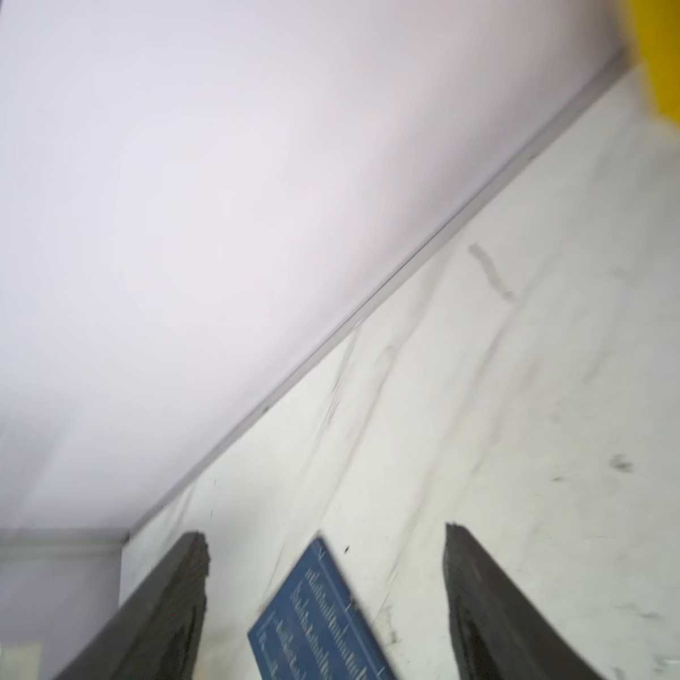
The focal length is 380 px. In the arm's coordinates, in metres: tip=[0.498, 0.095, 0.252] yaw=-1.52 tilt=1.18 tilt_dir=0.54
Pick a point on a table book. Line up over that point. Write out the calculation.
Table book: at (318, 624)
Going straight down, the gripper lands at: (605, 543)
Error right in the picture ~ -0.244 m
Error up in the picture ~ -0.059 m
Picture right, in the arm's axes = (cos(yaw), sin(yaw)) = (cos(-1.52), sin(-1.52)) = (0.051, -0.999)
Picture up, in the arm's axes = (-sin(yaw), cos(yaw)) = (0.999, 0.051)
Move = error right * picture right + error up * picture up = -0.244 * (0.051, -0.999) + (-0.059) * (0.999, 0.051) = (-0.071, 0.241) m
New position = tip + move = (0.498, 0.095) + (-0.071, 0.241) = (0.427, 0.336) m
Length of the move = sqrt((-0.071)**2 + 0.241**2) = 0.251 m
Lined up before the move (within 0.02 m)? 0.251 >= 0.02, so no
